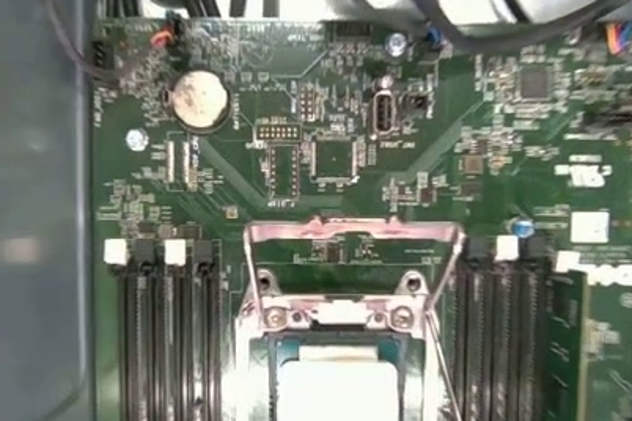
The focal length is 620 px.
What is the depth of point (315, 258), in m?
0.234
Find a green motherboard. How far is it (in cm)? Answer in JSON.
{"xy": [282, 145], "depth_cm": 23.2}
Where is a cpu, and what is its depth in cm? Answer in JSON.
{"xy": [338, 404], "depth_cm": 23.0}
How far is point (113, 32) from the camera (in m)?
0.228
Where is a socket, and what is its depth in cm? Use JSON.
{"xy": [257, 412], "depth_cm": 23.5}
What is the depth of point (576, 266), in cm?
23.4
